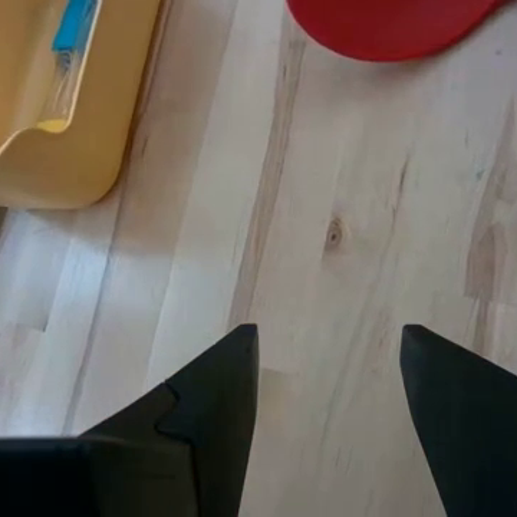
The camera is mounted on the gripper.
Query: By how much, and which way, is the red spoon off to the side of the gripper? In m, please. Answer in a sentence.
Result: The left-right offset of the red spoon with respect to the end effector is 0.028 metres right.
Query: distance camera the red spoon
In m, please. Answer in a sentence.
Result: The red spoon appears at a camera distance of 0.214 metres.
